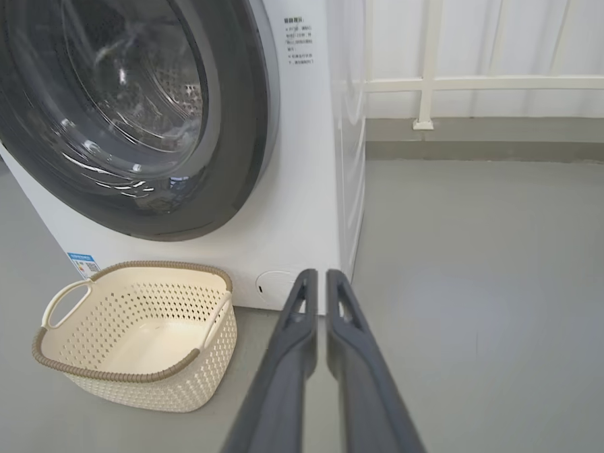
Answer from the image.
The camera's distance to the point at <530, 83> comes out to 105.5 cm.
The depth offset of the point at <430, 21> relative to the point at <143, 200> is 49.7 cm.
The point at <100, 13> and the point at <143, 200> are 25.6 cm apart.
